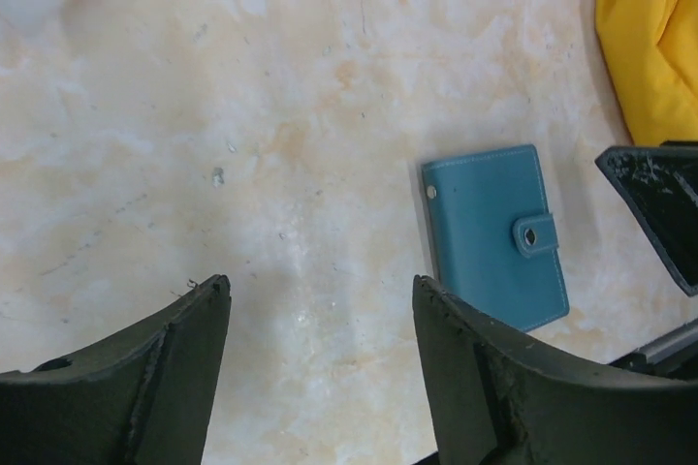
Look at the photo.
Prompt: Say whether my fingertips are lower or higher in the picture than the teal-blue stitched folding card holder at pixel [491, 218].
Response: Lower

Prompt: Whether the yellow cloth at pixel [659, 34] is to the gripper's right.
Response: Yes

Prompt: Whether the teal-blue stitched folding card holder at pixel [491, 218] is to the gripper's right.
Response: Yes

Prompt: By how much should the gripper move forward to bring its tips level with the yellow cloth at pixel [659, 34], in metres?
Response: 0.199 m

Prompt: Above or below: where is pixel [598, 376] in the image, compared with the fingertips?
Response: Below

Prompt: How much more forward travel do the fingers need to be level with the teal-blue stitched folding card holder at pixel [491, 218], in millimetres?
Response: 71 mm

